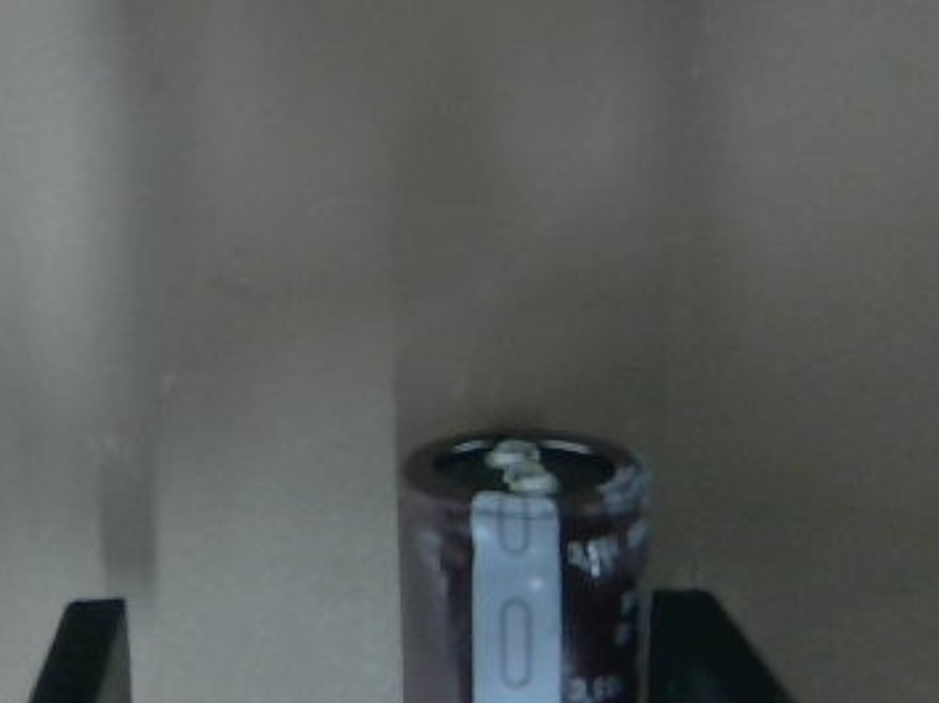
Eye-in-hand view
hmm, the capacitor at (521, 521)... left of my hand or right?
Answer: Right
